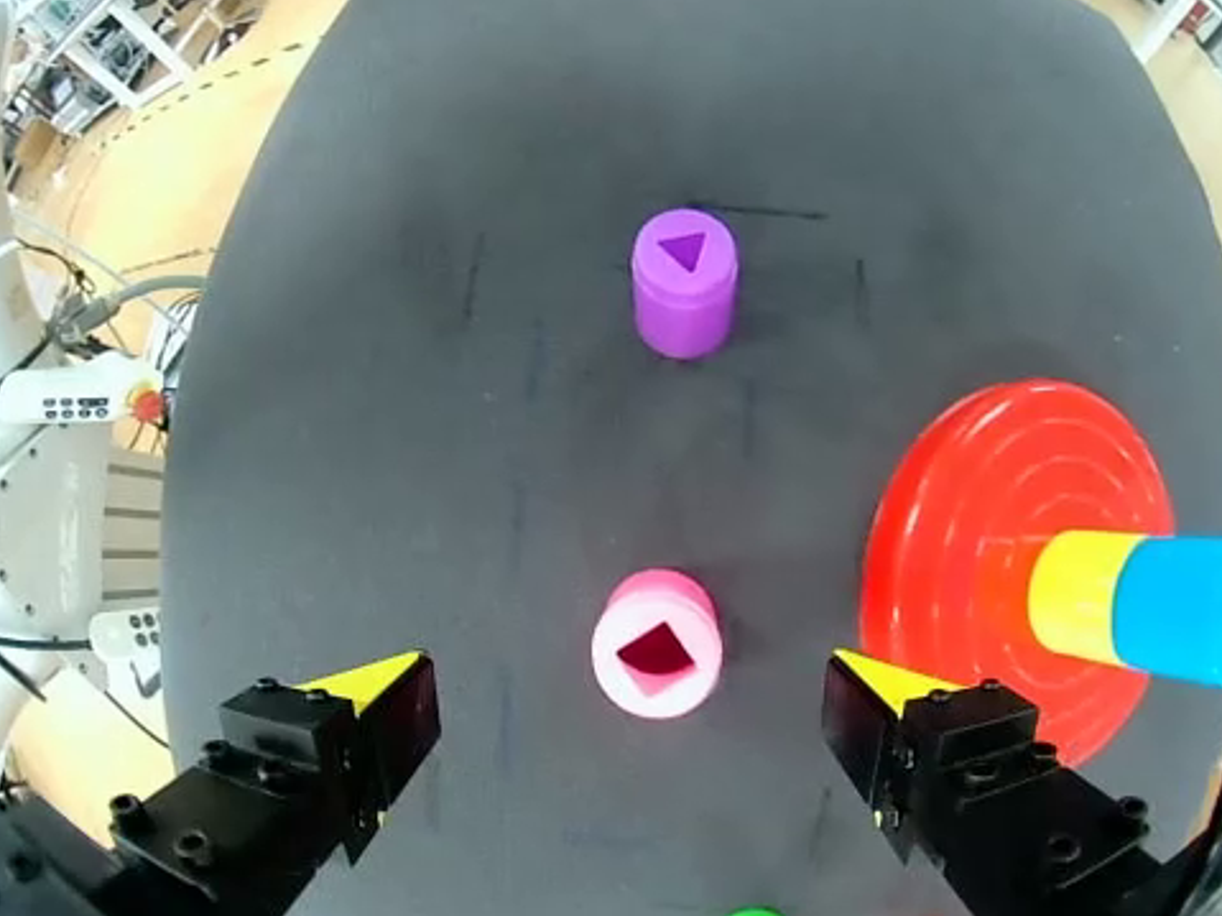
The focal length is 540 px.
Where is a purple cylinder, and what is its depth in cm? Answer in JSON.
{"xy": [687, 281], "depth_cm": 14.8}
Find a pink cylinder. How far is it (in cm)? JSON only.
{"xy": [654, 644], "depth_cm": 13.7}
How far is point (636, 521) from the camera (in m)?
0.198
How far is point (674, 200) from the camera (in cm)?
20.7
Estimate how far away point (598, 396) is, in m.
0.202
